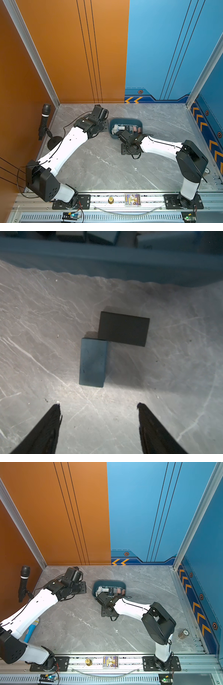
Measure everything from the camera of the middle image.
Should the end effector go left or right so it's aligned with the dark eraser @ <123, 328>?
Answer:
Right, I think.
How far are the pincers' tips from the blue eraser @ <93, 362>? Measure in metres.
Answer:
0.040 metres, roughly.
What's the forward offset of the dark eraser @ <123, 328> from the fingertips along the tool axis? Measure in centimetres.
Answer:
Something like 4.4 centimetres.
